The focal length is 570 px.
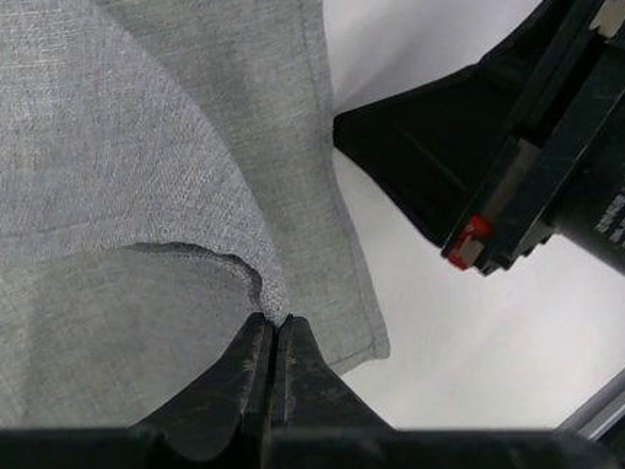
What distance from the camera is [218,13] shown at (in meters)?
0.218

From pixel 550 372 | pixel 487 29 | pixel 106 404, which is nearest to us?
pixel 106 404

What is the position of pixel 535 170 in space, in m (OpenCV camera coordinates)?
(0.068, -0.019, 0.174)

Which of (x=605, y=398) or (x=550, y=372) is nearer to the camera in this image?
(x=550, y=372)

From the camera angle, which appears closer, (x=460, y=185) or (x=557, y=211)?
(x=557, y=211)

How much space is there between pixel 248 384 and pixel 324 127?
174 mm

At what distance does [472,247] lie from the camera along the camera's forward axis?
19.2 centimetres

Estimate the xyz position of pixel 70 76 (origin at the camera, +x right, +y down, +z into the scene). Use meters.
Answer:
(-0.079, -0.051, 0.185)

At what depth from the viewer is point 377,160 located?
23.8 cm

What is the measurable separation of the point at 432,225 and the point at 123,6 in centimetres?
13.7

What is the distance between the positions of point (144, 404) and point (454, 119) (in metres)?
0.175

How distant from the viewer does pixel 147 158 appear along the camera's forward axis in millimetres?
187

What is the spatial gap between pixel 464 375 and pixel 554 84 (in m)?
0.217

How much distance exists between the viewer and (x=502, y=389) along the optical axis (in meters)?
0.369

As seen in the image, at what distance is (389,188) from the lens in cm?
23.2

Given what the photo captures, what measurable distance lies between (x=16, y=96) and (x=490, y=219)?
161 millimetres

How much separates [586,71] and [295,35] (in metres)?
0.114

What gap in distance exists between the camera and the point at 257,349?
11.3 cm

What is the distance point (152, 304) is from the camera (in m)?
0.235

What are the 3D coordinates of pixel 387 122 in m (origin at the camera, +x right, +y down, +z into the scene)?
(0.030, -0.045, 0.232)

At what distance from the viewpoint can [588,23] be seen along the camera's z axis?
0.543 feet

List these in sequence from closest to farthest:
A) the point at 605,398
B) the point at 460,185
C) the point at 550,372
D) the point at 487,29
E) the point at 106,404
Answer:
the point at 460,185 < the point at 106,404 < the point at 487,29 < the point at 550,372 < the point at 605,398
